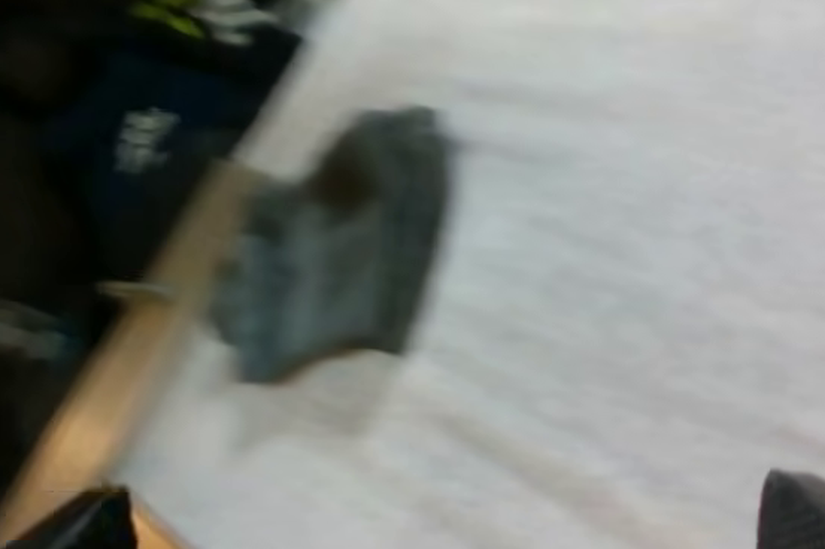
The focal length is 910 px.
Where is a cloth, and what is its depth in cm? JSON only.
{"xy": [336, 246], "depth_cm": 56.1}
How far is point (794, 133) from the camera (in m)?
0.41
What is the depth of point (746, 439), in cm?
37.1
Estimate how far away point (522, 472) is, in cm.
43.6
